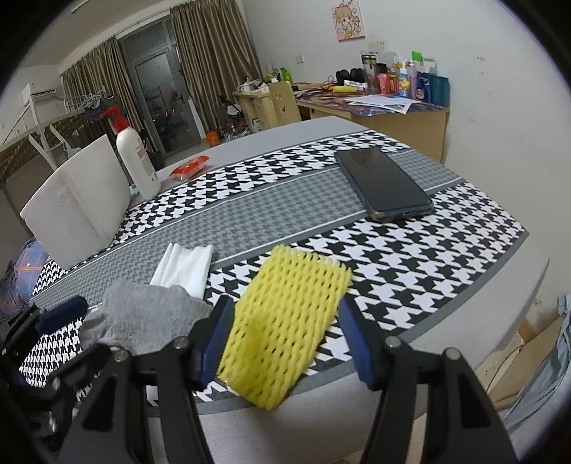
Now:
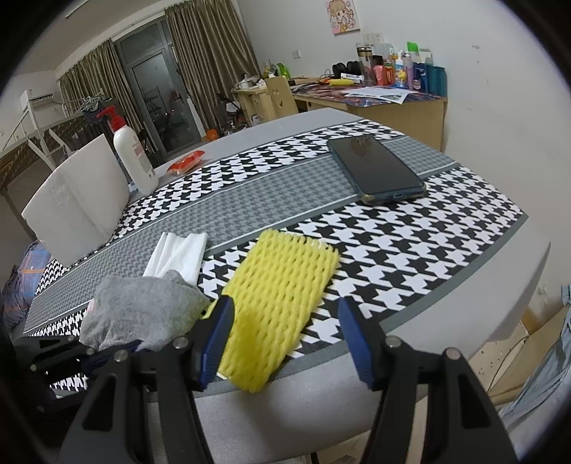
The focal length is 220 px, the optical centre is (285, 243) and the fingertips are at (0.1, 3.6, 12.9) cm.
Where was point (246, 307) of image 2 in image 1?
[261, 325]
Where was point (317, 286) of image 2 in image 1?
[330, 304]
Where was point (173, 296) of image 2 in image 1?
[183, 309]
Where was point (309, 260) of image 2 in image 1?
[323, 278]
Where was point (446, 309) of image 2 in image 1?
[452, 326]
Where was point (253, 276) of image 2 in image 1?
[267, 293]
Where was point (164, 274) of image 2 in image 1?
[171, 285]
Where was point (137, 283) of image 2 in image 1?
[146, 291]
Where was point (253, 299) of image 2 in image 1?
[268, 317]
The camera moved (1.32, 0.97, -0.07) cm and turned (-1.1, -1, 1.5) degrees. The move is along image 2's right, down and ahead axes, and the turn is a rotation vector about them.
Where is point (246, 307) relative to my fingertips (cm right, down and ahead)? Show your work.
In image 1: (261, 325)
Lens distortion: small
Without the rotation = (261, 325) rotated by (1.1, 1, -1.5) degrees = (267, 321)
Disparity in x = 267 - 246 = 21 px
Pixels from centre = 267 - 285 = -18 px
Depth = (focal length · move right - pixels from centre · move ahead) / disparity = (220 · 1.32 - (-18) · (-0.07)) / 21 = (290.4 - 1.26) / 21 = 289.14 / 21 = 13.8 cm
Right of the camera ≈ -2.6 cm
Down from the camera ≈ 4.2 cm
Offset = (right, down, depth) - fingertips = (-2.6, 4.2, 13.8) - (0.1, 3.6, 12.9) = (-2.7, 0.6, 0.9) cm
Would closing now pinch that exact spot? maybe
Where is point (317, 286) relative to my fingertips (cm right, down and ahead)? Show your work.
In image 1: (330, 304)
Lens distortion: too large to triangulate
Depth by eye ≈ 14.3 cm
Right of the camera = (x - centre x) · depth / focal length = (317 - 285) · 14.3 / 220 = 2.1 cm
Down from the camera = (y - centre y) · depth / focal length = (286 - 243) · 14.3 / 220 = 2.8 cm
Offset = (right, down, depth) - fingertips = (2.1, 2.8, 14.3) - (0.1, 3.6, 12.9) = (2.0, -0.8, 1.4) cm
Would closing now pinch that exact spot? no
